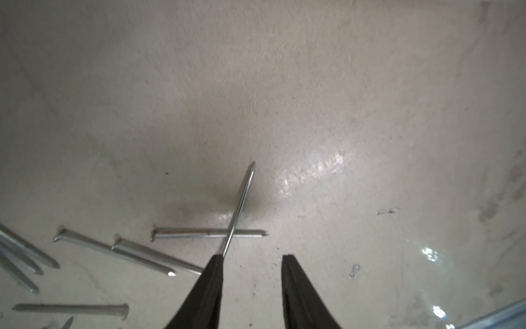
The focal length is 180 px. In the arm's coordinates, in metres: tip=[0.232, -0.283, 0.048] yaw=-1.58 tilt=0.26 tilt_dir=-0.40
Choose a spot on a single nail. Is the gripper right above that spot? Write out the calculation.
Single nail: pixel (240, 205)
Where the gripper would land: (253, 231)
Offset right in the picture ≈ -0.008 m
Offset up in the picture ≈ 0.018 m
Picture right, in the arm's axes = (cos(yaw), sin(yaw)) = (cos(-1.58), sin(-1.58)) = (-0.009, -1.000)
Picture up, in the arm's axes = (-sin(yaw), cos(yaw)) = (1.000, -0.009)
Move = offset right * picture right + offset up * picture up = -0.008 * (-0.009, -1.000) + 0.018 * (1.000, -0.009) = (0.018, 0.008) m
New position = tip + move = (0.232, -0.283) + (0.018, 0.008) = (0.250, -0.275) m
Length of the move = sqrt(0.018^2 + 0.008^2) = 0.01970 m
Lined up (within 0.02 m)? 0.01970 < 0.02, so yes
